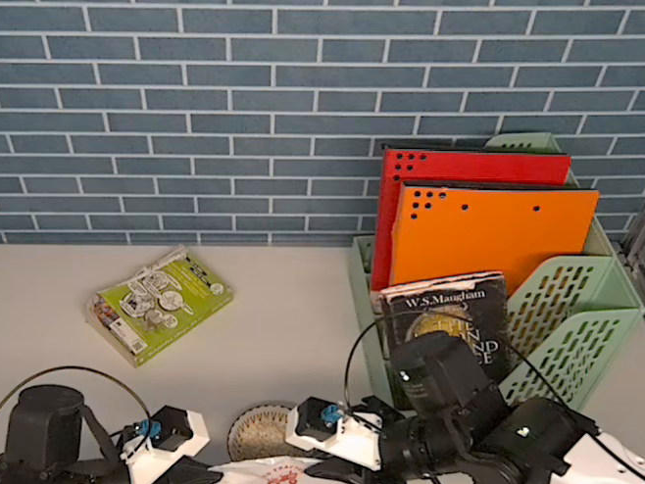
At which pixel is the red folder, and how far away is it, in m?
(401, 168), 0.935 m
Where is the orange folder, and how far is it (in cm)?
(438, 231), 90.4 cm
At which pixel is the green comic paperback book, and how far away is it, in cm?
(141, 312), 110.7 cm
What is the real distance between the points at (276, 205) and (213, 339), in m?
0.255
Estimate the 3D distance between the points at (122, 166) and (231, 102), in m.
0.214
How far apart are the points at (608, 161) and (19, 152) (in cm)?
92.2
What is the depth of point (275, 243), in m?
1.276
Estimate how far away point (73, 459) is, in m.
0.646
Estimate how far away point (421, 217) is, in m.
0.885
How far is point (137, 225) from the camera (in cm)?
123.9
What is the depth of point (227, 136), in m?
1.098
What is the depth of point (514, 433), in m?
0.572
